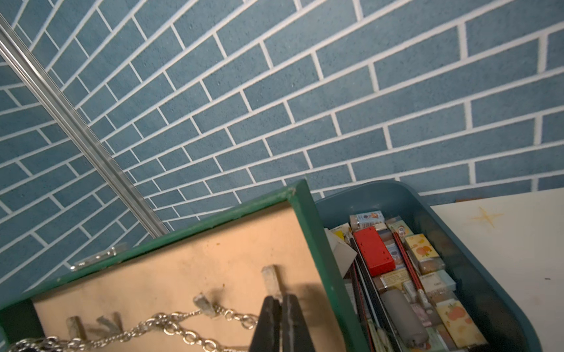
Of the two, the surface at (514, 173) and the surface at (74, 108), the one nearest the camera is the surface at (514, 173).
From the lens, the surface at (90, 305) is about 5.5 inches away.
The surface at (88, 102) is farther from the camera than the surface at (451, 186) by 5.6 inches.
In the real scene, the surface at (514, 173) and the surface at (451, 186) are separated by 2.7 inches, point to point.
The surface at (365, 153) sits 13.9 inches from the camera.
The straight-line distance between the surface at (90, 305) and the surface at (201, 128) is 12.9 inches.
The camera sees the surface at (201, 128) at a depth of 16.6 inches.
